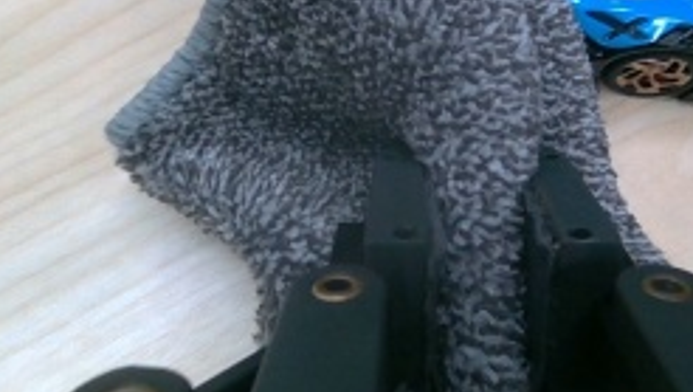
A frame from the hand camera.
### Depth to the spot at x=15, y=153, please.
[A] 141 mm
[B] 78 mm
[A] 141 mm

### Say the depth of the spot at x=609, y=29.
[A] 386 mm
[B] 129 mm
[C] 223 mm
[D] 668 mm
[B] 129 mm

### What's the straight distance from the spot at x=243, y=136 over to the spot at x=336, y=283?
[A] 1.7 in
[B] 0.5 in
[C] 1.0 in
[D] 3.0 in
[A] 1.7 in

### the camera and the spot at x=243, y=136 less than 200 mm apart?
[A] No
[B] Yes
[B] Yes

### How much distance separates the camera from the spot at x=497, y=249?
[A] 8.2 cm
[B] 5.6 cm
[A] 8.2 cm

